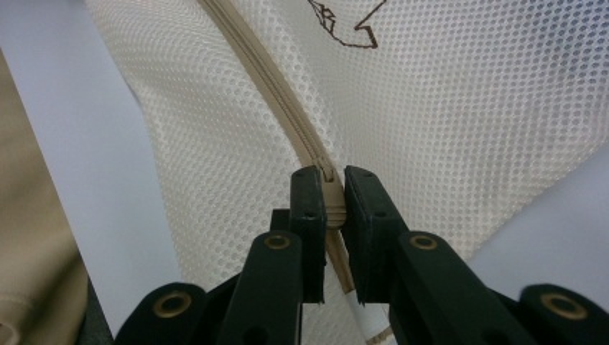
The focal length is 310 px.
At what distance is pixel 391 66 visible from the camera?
183 millimetres

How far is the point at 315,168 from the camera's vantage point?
0.105m

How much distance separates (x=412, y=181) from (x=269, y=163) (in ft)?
0.268

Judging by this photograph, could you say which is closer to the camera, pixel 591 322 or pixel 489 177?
pixel 591 322

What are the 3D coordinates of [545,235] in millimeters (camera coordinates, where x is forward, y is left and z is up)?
(155, -120, -31)

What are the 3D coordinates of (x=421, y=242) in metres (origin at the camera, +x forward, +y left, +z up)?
(0.071, -0.027, -0.016)

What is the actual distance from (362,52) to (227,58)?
0.083 metres

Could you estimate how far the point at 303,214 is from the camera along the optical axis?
7.7 centimetres

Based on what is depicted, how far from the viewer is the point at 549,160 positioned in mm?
151

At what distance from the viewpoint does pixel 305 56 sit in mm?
140

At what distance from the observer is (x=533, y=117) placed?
0.535 ft

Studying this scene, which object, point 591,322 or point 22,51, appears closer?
point 591,322

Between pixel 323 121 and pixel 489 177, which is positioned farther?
pixel 489 177

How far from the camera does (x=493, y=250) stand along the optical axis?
0.154 metres

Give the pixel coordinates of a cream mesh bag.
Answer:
(460, 114)

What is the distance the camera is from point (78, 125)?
20.3cm

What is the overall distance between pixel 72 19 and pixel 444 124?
0.839 feet

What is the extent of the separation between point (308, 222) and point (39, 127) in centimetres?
22.1
